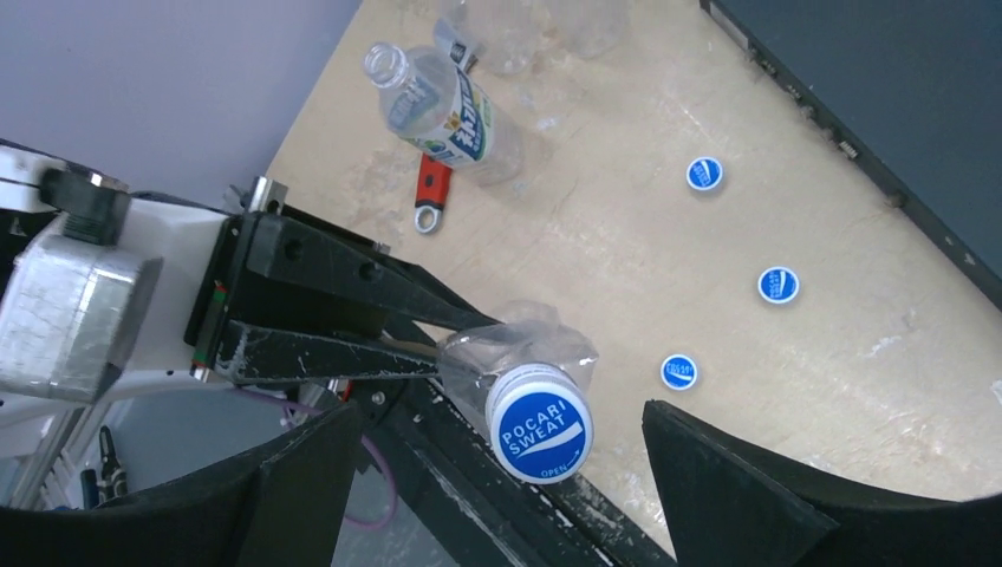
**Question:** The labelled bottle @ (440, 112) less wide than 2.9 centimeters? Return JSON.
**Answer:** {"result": false}

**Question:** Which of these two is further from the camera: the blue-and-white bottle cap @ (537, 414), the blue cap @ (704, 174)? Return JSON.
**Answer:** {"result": "blue cap"}

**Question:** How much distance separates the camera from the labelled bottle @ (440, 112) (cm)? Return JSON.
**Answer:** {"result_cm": 39.5}

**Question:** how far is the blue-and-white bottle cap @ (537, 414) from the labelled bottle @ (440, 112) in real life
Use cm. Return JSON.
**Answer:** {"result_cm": 31.1}

